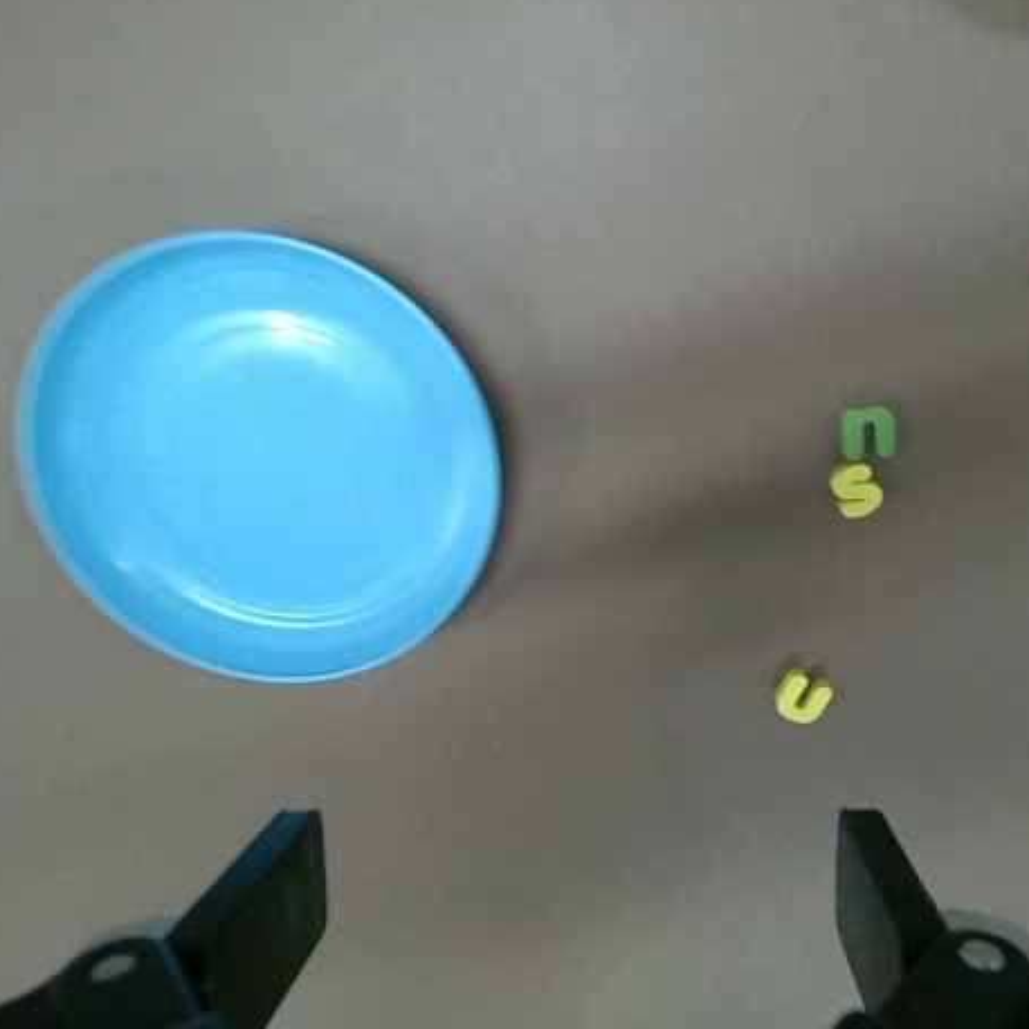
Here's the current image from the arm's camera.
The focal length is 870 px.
The real width of the blue plate @ (259, 468) is roughly 0.199 meters.
From the lens, the blue plate @ (259, 468) is about 0.385 meters away.
